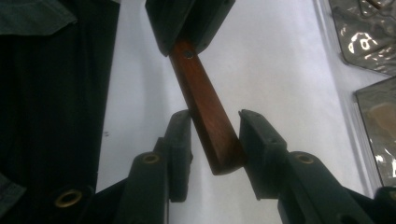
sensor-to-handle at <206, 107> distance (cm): 9.2
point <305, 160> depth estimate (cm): 6.6
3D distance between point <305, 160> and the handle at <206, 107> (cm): 4.5
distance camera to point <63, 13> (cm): 19.1
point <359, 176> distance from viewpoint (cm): 18.7
